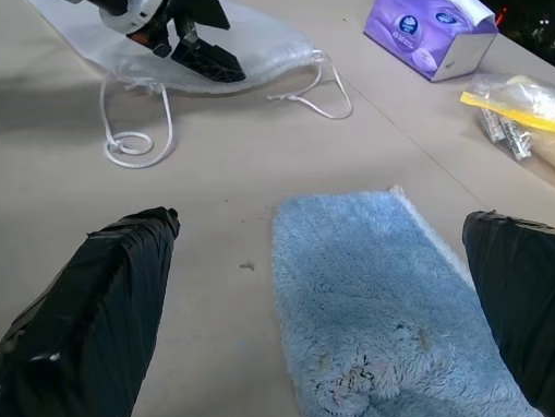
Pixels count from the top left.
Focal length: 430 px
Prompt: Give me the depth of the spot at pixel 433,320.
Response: approx. 21.2 centimetres

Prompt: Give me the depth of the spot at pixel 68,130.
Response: approx. 29.3 centimetres

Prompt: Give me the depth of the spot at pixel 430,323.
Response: approx. 20.5 centimetres

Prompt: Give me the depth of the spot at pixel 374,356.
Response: approx. 18.0 centimetres

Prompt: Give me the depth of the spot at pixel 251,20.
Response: approx. 47.1 centimetres

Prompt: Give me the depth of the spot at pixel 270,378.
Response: approx. 20.9 centimetres

